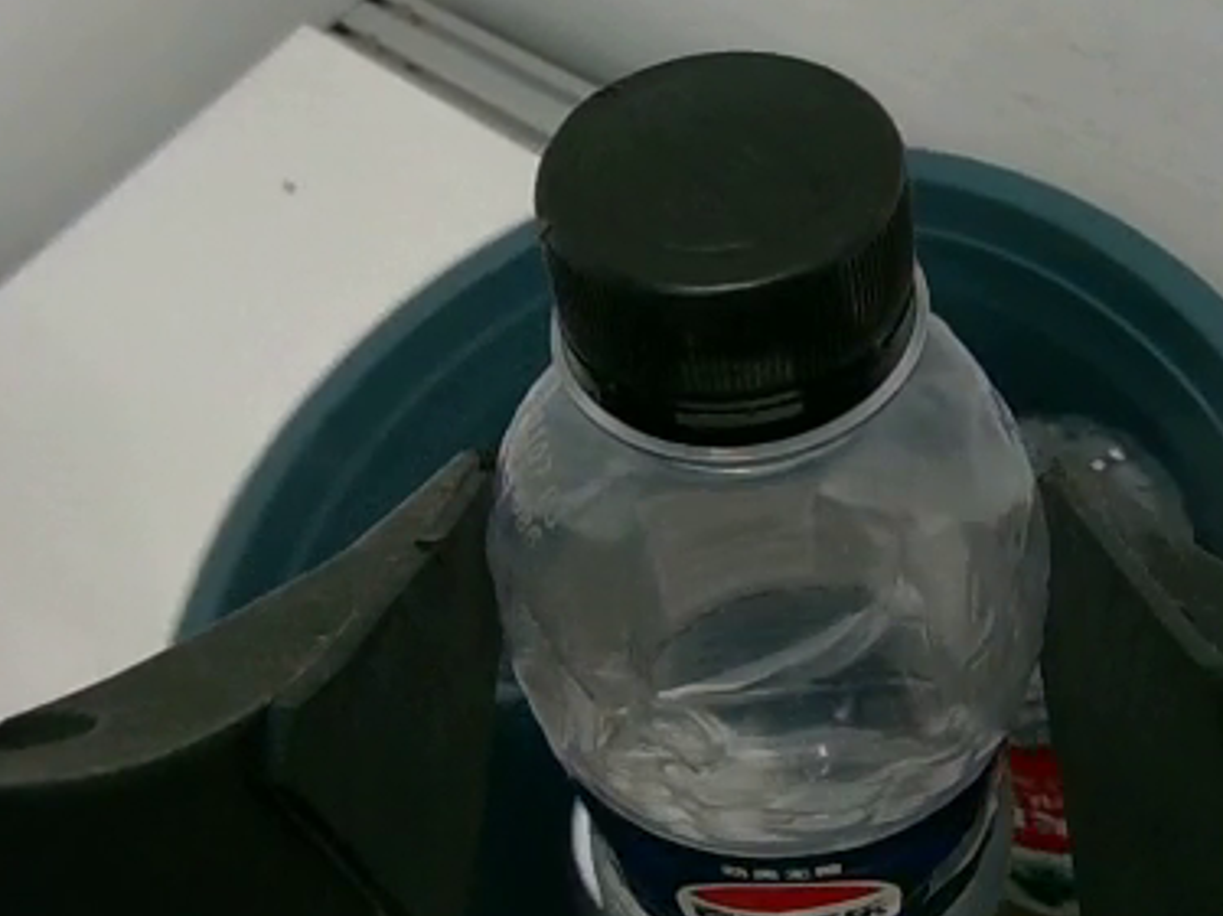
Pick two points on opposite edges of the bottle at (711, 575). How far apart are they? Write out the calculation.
True size ≈ 5.6 cm
Opposite edges: (514, 647), (1025, 461)
Apparent size = √((1025 − 514)² + (647 − 461)²) = 544 px
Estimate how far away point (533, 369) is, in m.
0.312
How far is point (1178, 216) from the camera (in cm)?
48.2
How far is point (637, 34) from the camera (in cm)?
67.5
